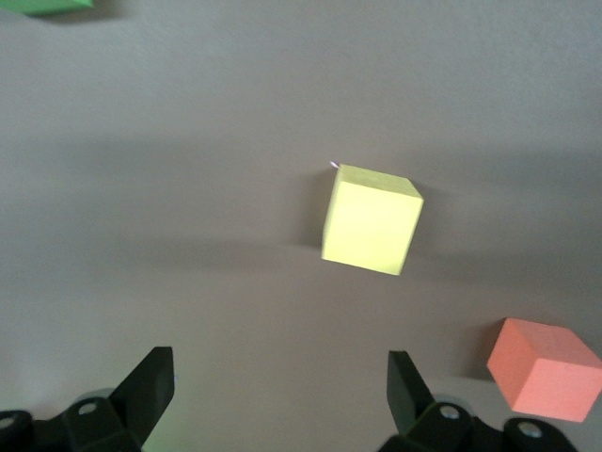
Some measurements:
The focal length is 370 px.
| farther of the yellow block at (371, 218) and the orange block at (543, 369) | the orange block |
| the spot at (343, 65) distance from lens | 28.2 cm |
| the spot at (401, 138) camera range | 30.0 cm |
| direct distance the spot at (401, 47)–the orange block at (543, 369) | 28.5 cm |
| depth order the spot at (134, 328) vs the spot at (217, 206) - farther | the spot at (134, 328) |
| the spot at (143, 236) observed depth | 35.2 cm |
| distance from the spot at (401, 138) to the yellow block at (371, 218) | 8.4 cm |
